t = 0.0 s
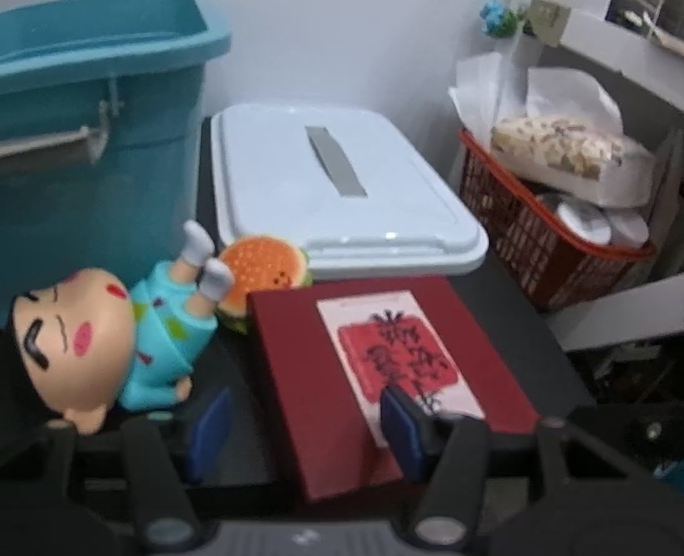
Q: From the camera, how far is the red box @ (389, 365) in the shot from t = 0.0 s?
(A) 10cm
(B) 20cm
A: (B)
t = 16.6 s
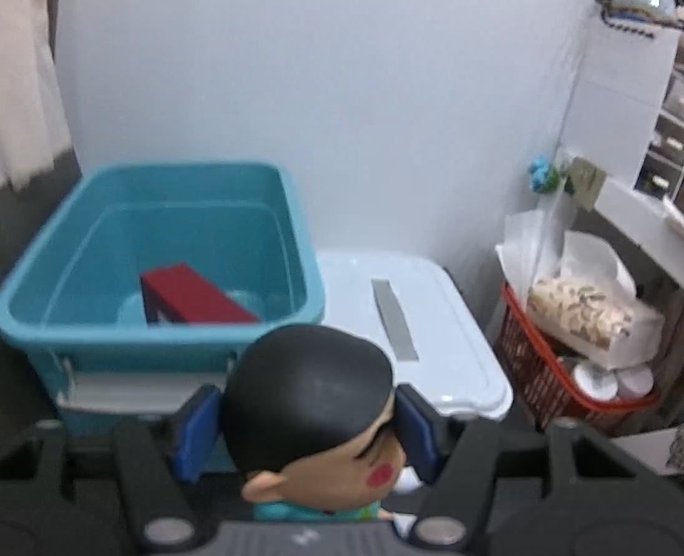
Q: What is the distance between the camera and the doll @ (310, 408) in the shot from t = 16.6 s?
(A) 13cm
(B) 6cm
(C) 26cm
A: (A)
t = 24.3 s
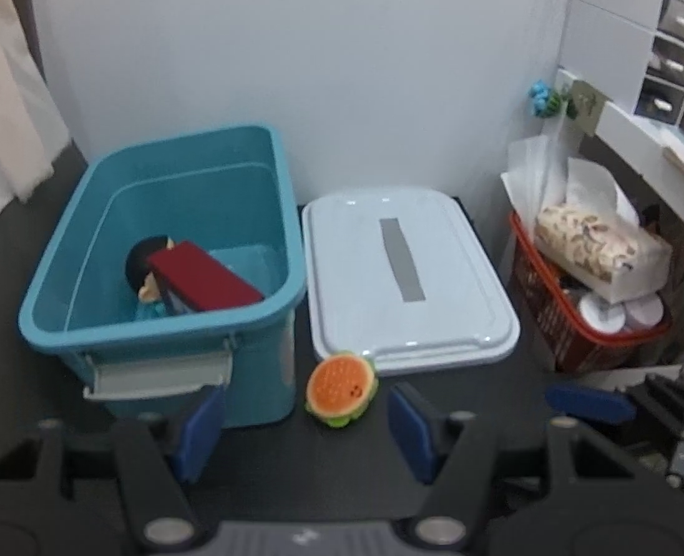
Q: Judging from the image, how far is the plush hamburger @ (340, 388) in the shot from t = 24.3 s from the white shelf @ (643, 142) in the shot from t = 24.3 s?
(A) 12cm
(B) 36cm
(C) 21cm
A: (B)
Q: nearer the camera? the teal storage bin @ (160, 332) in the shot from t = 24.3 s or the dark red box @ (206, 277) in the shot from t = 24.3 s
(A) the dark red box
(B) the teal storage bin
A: (B)
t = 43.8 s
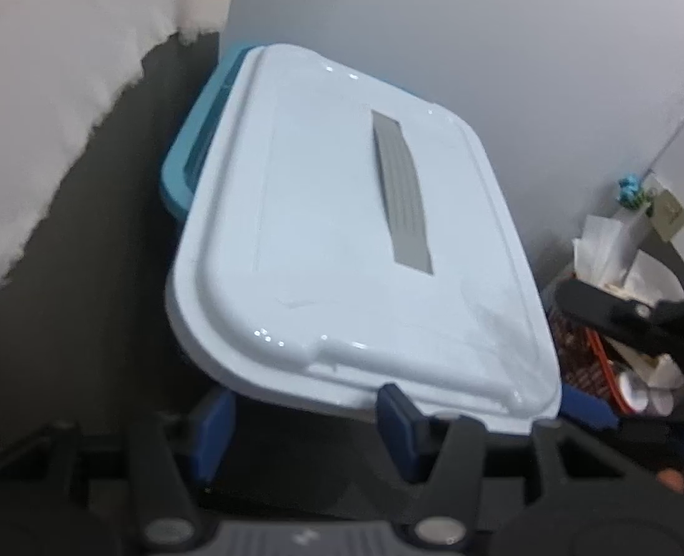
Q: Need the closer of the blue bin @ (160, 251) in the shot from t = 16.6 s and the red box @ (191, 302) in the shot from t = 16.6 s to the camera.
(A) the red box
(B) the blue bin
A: (A)
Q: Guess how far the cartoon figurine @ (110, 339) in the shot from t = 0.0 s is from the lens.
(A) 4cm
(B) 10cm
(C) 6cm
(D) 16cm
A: (D)
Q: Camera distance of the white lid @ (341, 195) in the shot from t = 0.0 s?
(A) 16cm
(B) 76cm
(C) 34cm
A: (C)
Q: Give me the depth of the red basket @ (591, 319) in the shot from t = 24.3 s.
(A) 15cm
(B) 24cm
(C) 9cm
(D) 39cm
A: (D)
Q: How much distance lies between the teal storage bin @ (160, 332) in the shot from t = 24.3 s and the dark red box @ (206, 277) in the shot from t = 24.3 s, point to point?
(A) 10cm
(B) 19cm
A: (A)
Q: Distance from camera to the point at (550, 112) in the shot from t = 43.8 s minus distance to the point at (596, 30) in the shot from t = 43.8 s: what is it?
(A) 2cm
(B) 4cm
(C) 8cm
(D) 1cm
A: (C)
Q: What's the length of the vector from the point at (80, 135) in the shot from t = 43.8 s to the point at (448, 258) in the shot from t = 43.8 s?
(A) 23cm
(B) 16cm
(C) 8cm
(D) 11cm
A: (B)
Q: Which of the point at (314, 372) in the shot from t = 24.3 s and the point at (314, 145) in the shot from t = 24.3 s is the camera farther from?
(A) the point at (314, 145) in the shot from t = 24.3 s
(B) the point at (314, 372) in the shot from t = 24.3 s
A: (A)
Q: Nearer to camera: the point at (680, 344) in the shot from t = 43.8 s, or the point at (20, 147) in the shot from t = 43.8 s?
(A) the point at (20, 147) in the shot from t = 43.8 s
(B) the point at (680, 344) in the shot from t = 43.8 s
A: (A)
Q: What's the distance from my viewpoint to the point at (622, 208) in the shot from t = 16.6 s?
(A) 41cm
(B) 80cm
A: (A)
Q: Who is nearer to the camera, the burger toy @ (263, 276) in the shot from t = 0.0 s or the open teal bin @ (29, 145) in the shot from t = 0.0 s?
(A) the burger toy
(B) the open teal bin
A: (B)
